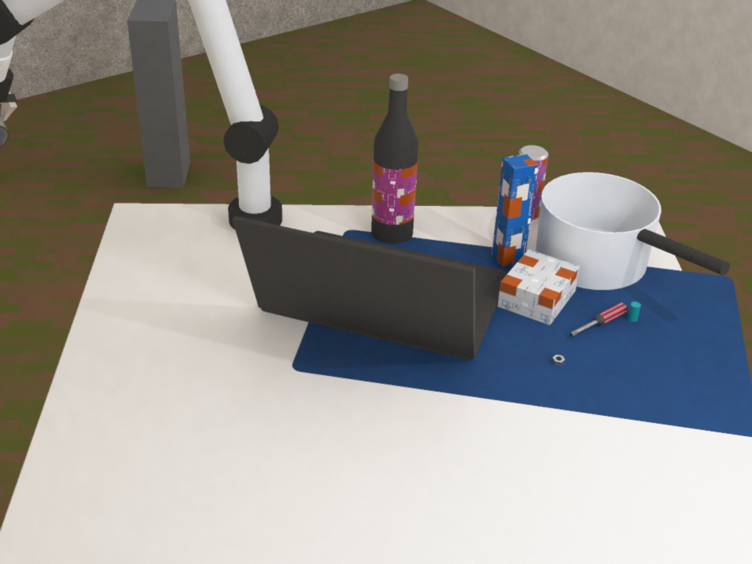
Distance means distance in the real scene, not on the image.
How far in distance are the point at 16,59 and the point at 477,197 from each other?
199.2 cm

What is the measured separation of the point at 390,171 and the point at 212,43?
35.9 centimetres

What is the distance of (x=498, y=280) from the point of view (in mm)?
1698

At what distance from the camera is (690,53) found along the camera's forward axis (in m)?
4.115

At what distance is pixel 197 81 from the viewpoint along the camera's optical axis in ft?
14.551

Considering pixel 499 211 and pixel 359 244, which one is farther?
pixel 499 211

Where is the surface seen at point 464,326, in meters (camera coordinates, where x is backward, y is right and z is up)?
(-1.471, 0.129, -0.064)

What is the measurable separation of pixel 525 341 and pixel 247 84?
621mm

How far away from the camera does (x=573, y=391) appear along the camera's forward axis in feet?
4.899

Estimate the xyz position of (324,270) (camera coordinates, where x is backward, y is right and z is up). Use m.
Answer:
(-1.475, -0.075, 0.017)

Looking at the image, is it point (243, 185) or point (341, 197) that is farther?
point (341, 197)

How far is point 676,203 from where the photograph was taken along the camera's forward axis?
12.134 feet

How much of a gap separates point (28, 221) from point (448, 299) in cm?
243.3

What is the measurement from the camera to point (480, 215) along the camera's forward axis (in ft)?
6.192

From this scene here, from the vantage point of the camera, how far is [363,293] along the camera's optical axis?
1.490 meters

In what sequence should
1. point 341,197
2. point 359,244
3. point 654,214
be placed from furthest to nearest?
1. point 341,197
2. point 654,214
3. point 359,244

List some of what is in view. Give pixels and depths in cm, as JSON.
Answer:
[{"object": "box", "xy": [514, 209], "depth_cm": 168.0}, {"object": "cap", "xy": [634, 311], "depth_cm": 162.2}]

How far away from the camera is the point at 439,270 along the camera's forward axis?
4.533 feet
